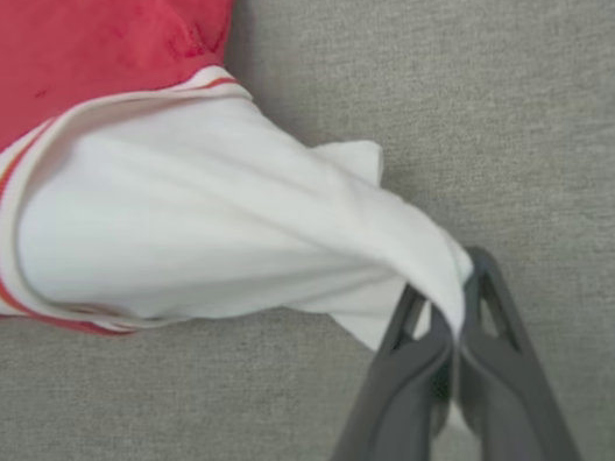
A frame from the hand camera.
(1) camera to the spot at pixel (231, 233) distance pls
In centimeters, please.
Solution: I'd estimate 15 cm.
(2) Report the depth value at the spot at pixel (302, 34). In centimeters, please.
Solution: It's 21 cm away.
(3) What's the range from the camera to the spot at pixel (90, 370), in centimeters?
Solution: Estimated at 22 cm.
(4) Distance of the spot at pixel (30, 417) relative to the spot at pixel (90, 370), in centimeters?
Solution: I get 3 cm.
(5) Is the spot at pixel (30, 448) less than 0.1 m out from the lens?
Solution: No
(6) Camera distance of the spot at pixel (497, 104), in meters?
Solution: It's 0.17 m away.
